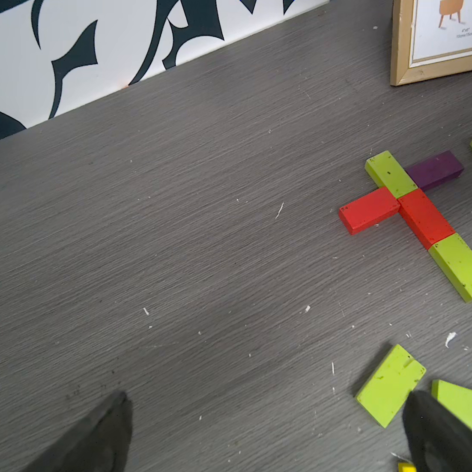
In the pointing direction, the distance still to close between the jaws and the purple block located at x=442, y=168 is 27 cm.
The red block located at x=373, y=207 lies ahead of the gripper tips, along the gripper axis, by 24 cm.
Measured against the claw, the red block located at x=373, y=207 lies right.
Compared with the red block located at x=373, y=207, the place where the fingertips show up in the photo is lower.
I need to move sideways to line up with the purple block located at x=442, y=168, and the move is 20 cm right.
